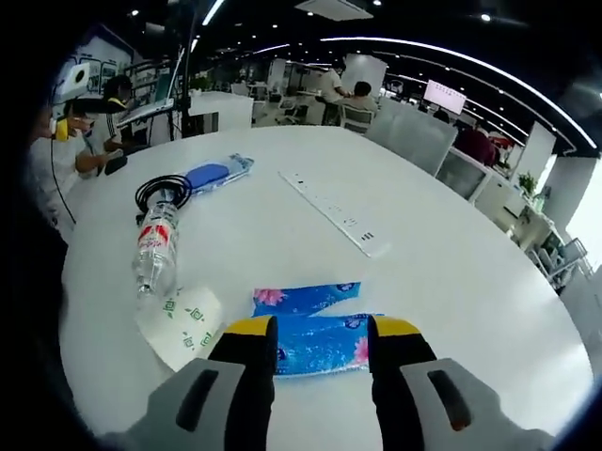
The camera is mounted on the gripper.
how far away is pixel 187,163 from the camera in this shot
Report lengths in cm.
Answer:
44.3
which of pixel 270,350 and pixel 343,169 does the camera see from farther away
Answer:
pixel 343,169
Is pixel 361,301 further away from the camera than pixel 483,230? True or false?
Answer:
False.
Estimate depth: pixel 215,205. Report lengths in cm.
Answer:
33.8
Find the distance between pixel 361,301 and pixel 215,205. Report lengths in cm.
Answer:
29.9
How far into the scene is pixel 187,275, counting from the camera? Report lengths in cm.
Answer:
22.1
